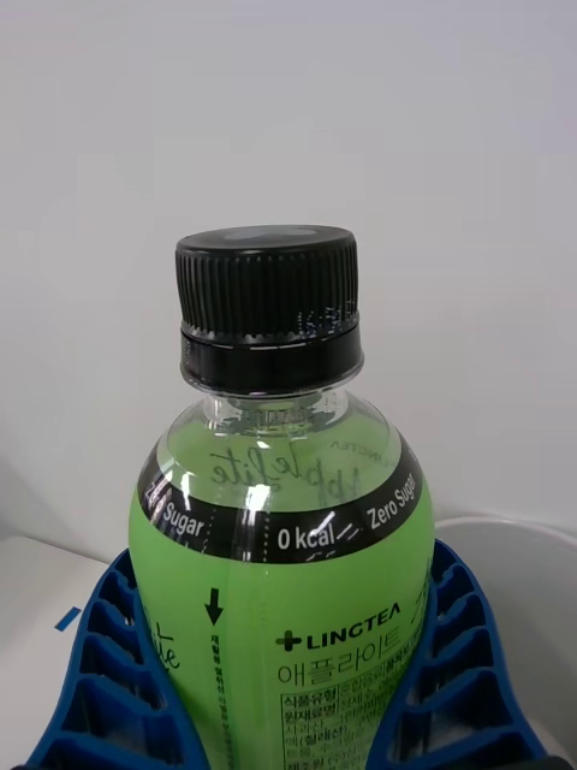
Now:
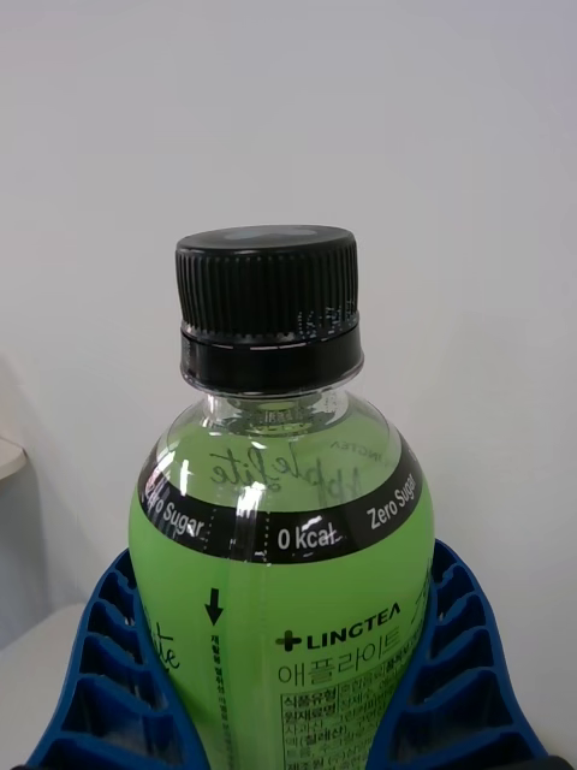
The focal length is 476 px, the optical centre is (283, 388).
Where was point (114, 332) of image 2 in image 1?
[34, 284]
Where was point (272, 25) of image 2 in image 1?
[131, 73]
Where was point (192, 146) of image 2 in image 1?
[84, 146]
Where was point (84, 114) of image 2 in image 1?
out of view
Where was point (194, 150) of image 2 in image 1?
[86, 149]
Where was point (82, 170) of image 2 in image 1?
out of view
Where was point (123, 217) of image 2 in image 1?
[33, 195]
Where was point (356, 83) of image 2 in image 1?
[187, 113]
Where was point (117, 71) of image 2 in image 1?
[18, 88]
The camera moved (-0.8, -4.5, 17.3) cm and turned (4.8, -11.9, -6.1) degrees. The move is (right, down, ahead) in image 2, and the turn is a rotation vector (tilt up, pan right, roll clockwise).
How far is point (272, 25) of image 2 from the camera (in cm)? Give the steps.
In image 1: (131, 73)
Lens distortion: too large to triangulate
Depth by eye ≈ 23.1 cm
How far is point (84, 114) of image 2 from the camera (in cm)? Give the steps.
In image 1: out of view, so can't triangulate
Depth by eye ≈ 33.0 cm
